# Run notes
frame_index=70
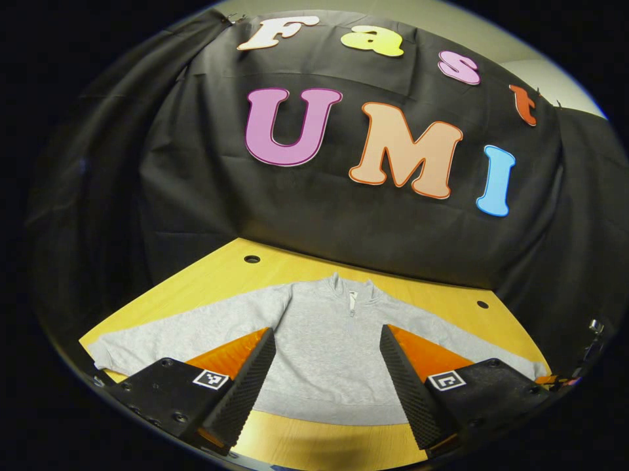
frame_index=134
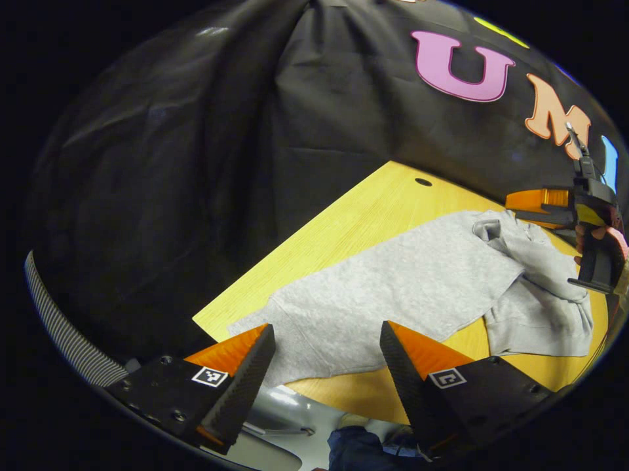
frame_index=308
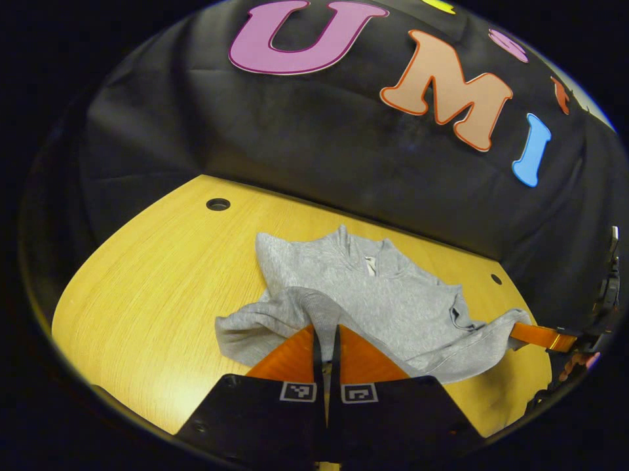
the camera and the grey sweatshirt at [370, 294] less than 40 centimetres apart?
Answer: Yes
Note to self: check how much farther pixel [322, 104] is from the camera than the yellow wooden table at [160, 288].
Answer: 13.4 centimetres
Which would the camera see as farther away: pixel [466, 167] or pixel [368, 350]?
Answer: Pixel [466, 167]
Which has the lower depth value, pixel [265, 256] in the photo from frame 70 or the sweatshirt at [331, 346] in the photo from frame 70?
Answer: The sweatshirt at [331, 346] in the photo from frame 70
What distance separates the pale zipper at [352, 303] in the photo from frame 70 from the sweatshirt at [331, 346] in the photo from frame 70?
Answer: 16.3 centimetres
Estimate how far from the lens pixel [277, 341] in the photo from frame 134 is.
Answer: 16.7 centimetres
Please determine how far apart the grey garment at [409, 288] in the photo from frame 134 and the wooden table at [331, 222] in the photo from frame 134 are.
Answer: 17.0 centimetres
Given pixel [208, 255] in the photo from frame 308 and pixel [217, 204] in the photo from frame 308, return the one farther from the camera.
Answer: Pixel [217, 204] in the photo from frame 308
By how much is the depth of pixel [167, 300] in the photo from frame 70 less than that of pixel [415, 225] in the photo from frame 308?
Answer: 12.3 centimetres
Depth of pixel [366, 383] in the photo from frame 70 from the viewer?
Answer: 26.9 centimetres
